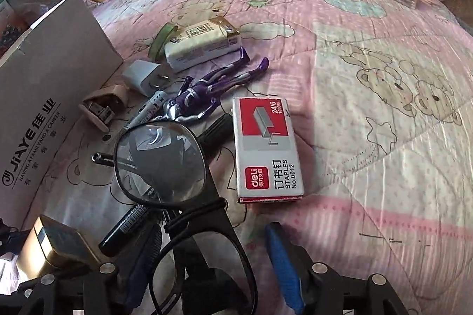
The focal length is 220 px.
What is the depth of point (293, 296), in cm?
6.9
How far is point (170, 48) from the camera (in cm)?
18.1
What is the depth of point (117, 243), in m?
0.132
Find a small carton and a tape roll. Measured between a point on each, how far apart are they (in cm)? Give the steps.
Small carton: pixel (268, 168), depth ~ 11.9 cm
Tape roll: pixel (155, 53), depth ~ 19.6 cm
Difference in the image plane ~ 15.1 cm
Depth difference = 19.6 - 11.9 = 7.7 cm
Total distance = sqrt(difference in the image plane**2 + depth difference**2) = sqrt(15.1**2 + 7.7**2) = 16.9 cm
